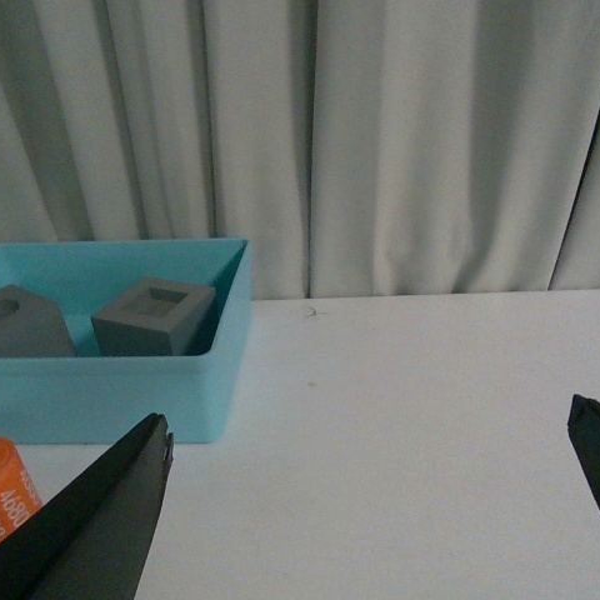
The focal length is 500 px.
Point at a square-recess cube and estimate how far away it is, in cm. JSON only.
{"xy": [159, 318], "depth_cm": 47.8}
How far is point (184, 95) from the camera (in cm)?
52.1
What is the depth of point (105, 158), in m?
0.56
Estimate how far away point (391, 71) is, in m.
0.50
